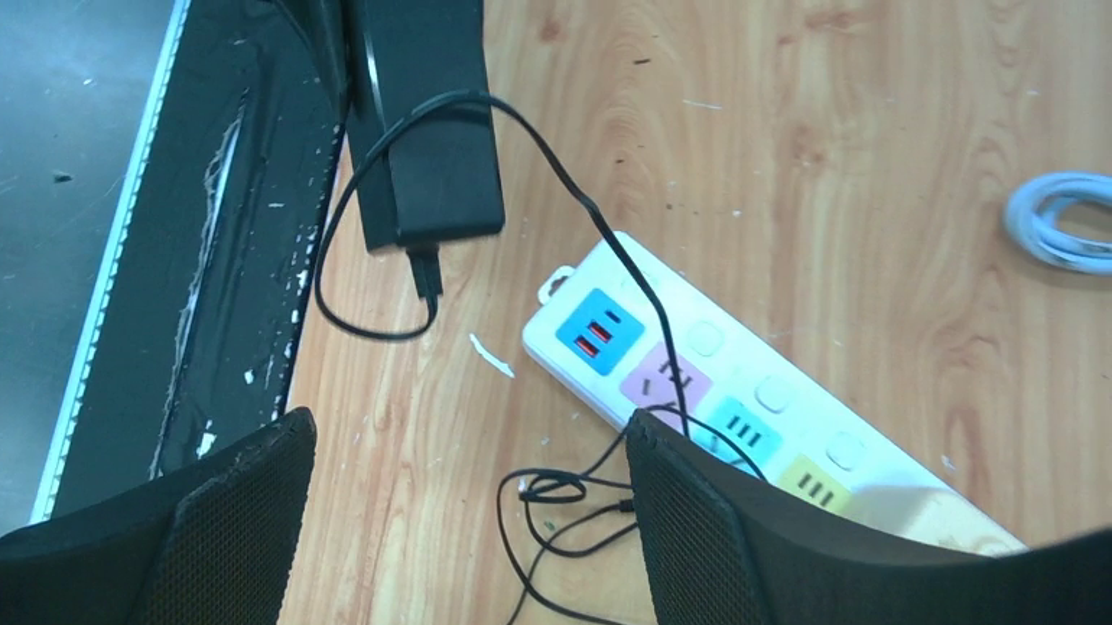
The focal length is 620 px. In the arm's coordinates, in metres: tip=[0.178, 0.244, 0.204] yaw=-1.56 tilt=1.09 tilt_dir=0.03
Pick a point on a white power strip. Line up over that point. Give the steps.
White power strip: pixel (829, 461)
Where the gripper would land: (496, 458)
Offset right in the picture ≈ 0.159 m
Offset up in the picture ≈ -0.004 m
Picture right, in the arm's axes = (cos(yaw), sin(yaw)) = (cos(-1.56), sin(-1.56)) = (0.011, -1.000)
Picture up, in the arm's axes = (-sin(yaw), cos(yaw)) = (1.000, 0.011)
Move = offset right · picture right + offset up · picture up = 0.159 · (0.011, -1.000) + (-0.004) · (1.000, 0.011) = (-0.002, -0.159) m
Target = tip + move = (0.178, 0.244) + (-0.002, -0.159) = (0.176, 0.085) m
Distance to move = √((-0.002)² + (-0.159)²) = 0.159 m
Already lined up (within 0.02 m)? 0.159 ≥ 0.02, so no
